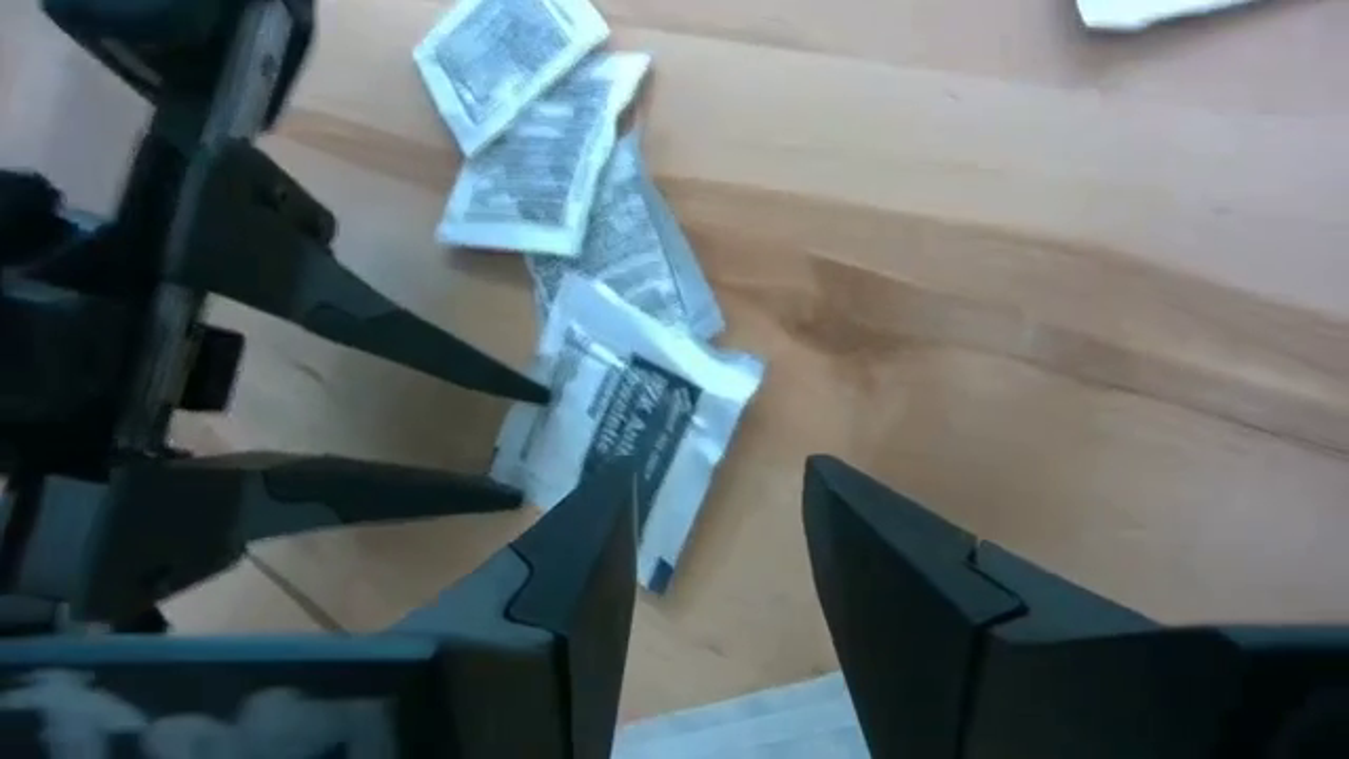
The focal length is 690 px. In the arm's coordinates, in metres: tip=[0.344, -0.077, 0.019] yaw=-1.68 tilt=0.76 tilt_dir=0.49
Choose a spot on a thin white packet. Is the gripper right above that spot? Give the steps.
Thin white packet: at (498, 51)
Where the gripper would land: (794, 504)
Error right in the image ≈ -0.075 m
Error up in the image ≈ 0.125 m
Image right, in the arm's axes = (cos(yaw), sin(yaw)) = (cos(-1.68), sin(-1.68)) = (-0.109, -0.994)
Image up, in the arm's axes = (-sin(yaw), cos(yaw)) = (0.994, -0.109)
Move = error right × image right + error up × image up = -0.075 × (-0.109, -0.994) + 0.125 × (0.994, -0.109) = (0.132, 0.061) m
Goal = tip + move = (0.344, -0.077) + (0.132, 0.061) = (0.476, -0.016) m
Distance to move = √(0.132² + 0.061²) = 0.145 m
Lined up (within 0.02 m)? 0.145 ≥ 0.02, so no
